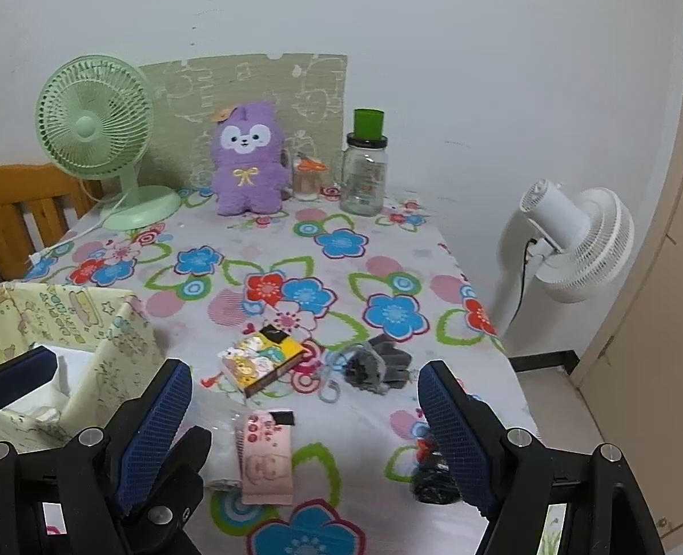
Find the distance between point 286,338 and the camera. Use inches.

13.6 inches.

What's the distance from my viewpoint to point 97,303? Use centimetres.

27.2 centimetres.

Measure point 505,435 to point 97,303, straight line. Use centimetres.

33.3 centimetres.

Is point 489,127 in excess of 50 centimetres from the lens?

Yes.

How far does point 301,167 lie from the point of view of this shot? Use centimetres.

60.7 centimetres.

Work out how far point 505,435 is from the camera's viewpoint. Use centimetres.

7.6 centimetres.

